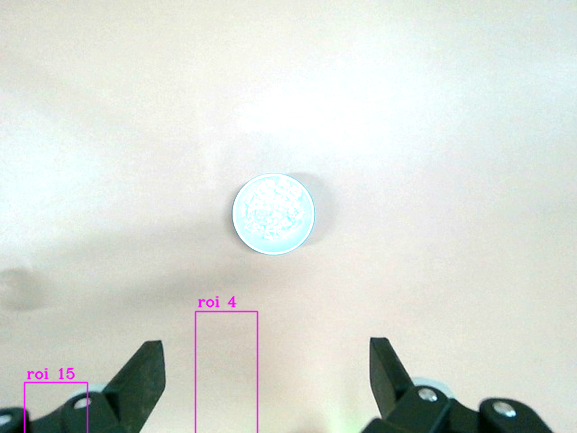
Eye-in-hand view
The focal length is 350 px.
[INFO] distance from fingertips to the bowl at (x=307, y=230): 43.8cm.
